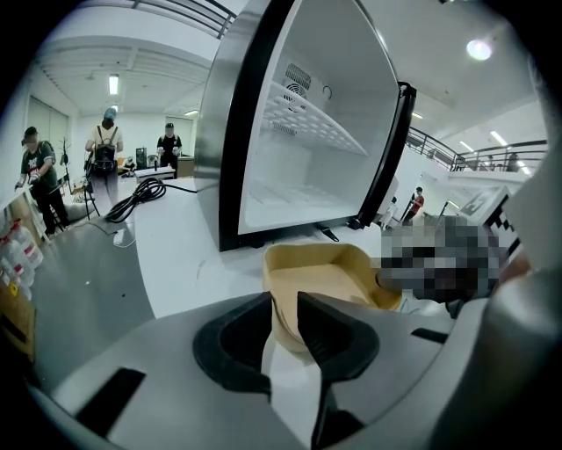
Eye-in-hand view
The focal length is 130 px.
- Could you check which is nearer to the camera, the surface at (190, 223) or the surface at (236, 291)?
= surface at (236, 291)
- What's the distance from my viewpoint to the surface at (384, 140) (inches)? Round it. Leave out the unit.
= 11
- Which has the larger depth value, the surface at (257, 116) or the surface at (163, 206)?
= surface at (163, 206)
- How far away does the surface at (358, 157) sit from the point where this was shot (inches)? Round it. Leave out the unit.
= 14
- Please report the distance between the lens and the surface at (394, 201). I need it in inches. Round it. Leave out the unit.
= 107
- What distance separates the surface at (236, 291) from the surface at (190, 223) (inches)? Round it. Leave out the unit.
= 6
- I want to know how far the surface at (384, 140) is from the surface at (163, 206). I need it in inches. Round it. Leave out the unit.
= 23
